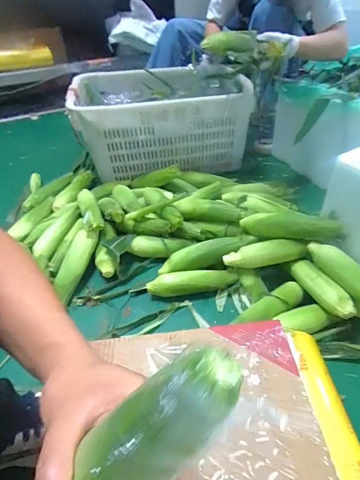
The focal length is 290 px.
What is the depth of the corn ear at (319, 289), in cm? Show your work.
Edges: (295, 261), (351, 317)
True size ≈ 17.2 cm
Size in pixels = sqrt((351 - 295)^2 + (317 - 261)^2) = 79 px
Depth = focal length * true size / size in pixels = 290 * 17.2 / 79 = 63.1 cm
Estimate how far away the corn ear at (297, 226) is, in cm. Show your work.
Edges: (238, 223), (343, 228)
True size ≈ 24.5 cm
Size in pixels = sqrt((343 - 238)^2 + (228 - 223)^2) = 105 px
Depth = focal length * true size / size in pixels = 290 * 24.5 / 105 = 67.7 cm
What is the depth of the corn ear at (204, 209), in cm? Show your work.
Edges: (173, 206), (244, 211)
True size ≈ 19.7 cm
Size in pixels = sqrt((244 - 173)^2 + (211 - 206)^2) = 71 px
Depth = focal length * true size / size in pixels = 290 * 19.7 / 71 = 80.5 cm
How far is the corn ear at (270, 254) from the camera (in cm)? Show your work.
Edges: (223, 262), (306, 245)
True size ≈ 20.0 cm
Size in pixels = sqrt((306 - 223)^2 + (262 - 245)^2) = 85 px
Depth = focal length * true size / size in pixels = 290 * 20.0 / 85 = 68.2 cm
